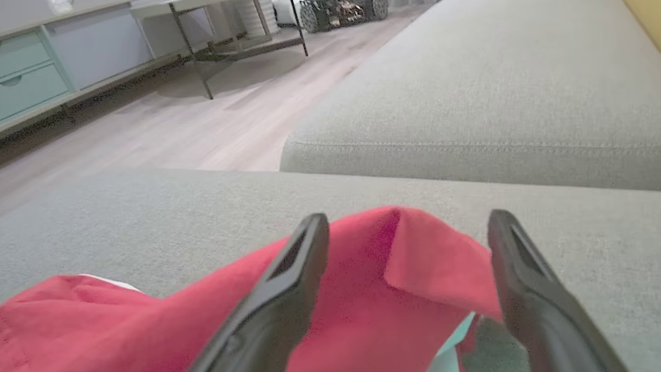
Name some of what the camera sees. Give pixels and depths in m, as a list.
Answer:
- garment (403, 274): 0.119 m

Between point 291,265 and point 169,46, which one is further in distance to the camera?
point 169,46

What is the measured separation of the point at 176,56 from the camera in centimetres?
296.5

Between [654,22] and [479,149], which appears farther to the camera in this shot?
[654,22]

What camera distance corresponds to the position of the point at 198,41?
9.426 ft

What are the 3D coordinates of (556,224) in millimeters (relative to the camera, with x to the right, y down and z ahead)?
(148, 26, 241)

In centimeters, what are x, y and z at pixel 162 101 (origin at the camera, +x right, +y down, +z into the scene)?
(-89.1, -45.6, 233.9)

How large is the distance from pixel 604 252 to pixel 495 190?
105mm

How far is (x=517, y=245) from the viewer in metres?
0.087

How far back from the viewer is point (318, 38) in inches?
117.90

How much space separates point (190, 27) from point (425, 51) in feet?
8.180

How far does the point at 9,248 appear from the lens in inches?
16.26

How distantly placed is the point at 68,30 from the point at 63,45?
0.271ft

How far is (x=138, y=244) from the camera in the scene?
13.70 inches

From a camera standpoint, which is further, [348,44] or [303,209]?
[348,44]

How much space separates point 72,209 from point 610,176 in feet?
1.862

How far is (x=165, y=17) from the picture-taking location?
2.616m

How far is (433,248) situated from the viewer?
118 millimetres
